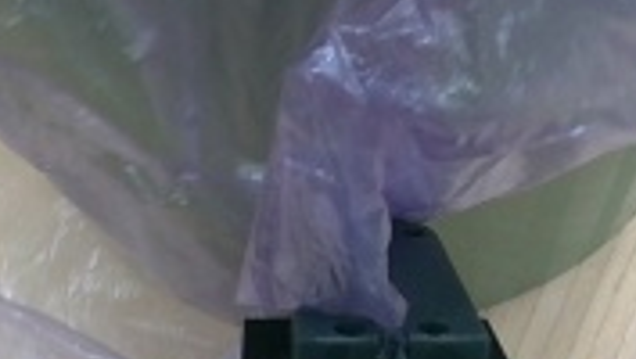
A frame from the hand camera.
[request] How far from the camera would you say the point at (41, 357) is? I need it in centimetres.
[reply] 17 centimetres from the camera.
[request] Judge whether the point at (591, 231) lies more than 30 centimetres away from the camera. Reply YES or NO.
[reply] NO
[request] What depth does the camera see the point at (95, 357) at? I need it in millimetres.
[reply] Estimated at 169 millimetres.
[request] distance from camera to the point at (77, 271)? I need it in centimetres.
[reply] I'd say 18 centimetres.
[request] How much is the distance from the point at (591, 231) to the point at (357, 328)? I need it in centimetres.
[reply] My estimate is 10 centimetres.
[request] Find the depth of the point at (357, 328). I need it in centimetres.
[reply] I'd say 9 centimetres.
